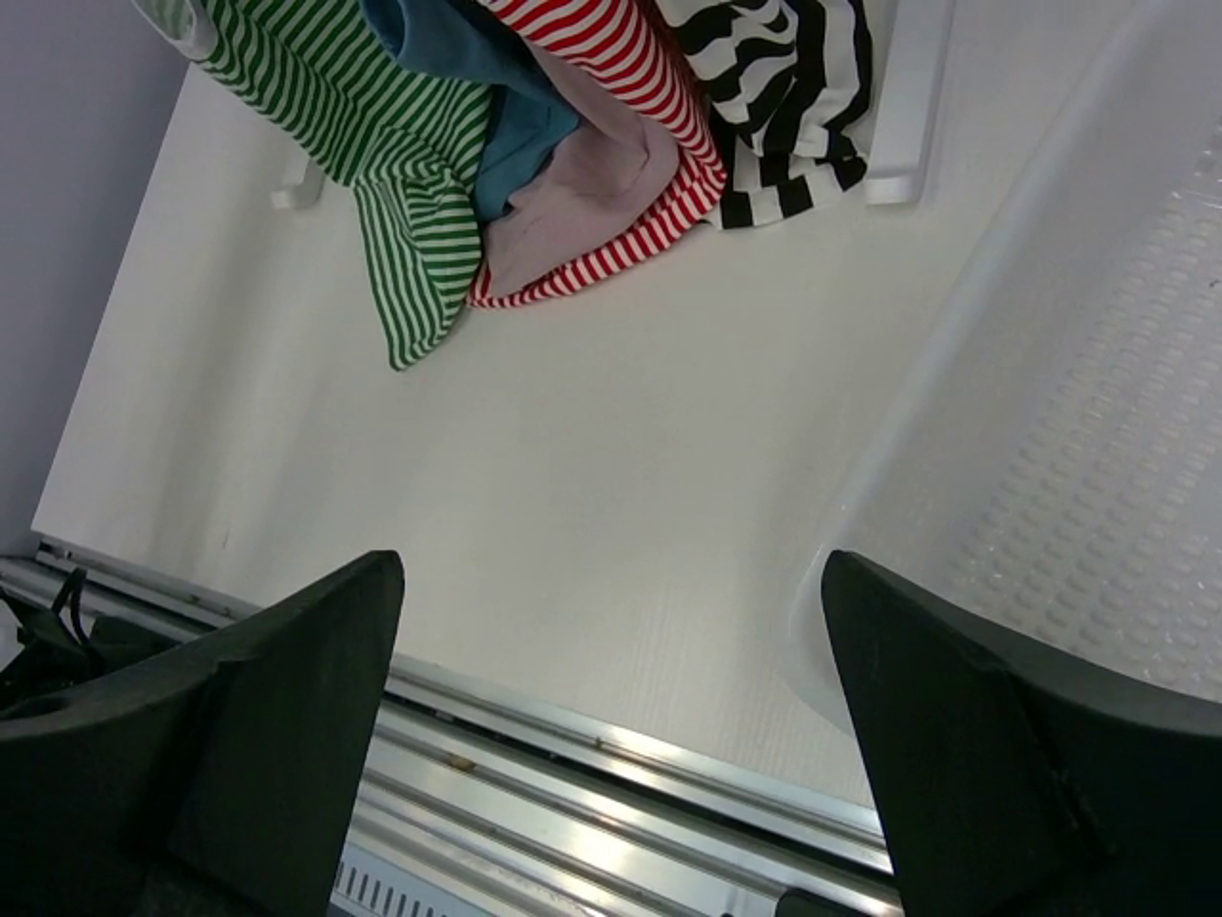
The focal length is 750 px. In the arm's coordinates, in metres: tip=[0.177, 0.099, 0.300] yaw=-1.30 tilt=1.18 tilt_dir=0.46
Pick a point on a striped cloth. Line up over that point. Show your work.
Striped cloth: pixel (783, 67)
Going straight down, the gripper lands at: (800, 621)
Offset right in the image ≈ 0.008 m, ignoring height (the point only appears left of the landing spot because of the viewpoint)
Offset up in the image ≈ 0.300 m
Image right, in the arm's axes = (cos(yaw), sin(yaw)) = (cos(-1.30), sin(-1.30)) = (0.267, -0.964)
Image up, in the arm's axes = (-sin(yaw), cos(yaw)) = (0.964, 0.267)
Move = offset right · image right + offset up · image up = 0.008 · (0.267, -0.964) + 0.300 · (0.964, 0.267) = (0.291, 0.072) m
Goal = tip + move = (0.177, 0.099) + (0.291, 0.072) = (0.468, 0.171) m
Distance to move = √(0.291² + 0.072²) = 0.300 m
Lined up already (within 0.02 m)? 0.300 ≥ 0.02, so no
